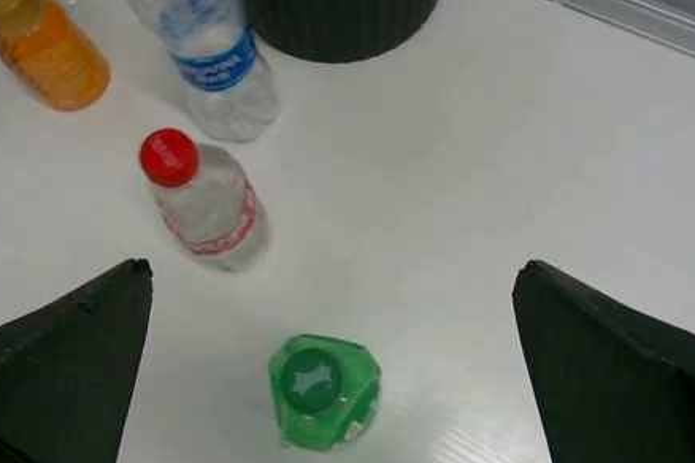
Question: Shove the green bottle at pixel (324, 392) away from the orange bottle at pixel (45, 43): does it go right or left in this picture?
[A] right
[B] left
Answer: A

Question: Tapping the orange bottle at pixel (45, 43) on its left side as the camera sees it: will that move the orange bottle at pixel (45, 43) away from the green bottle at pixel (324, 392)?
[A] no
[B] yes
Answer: A

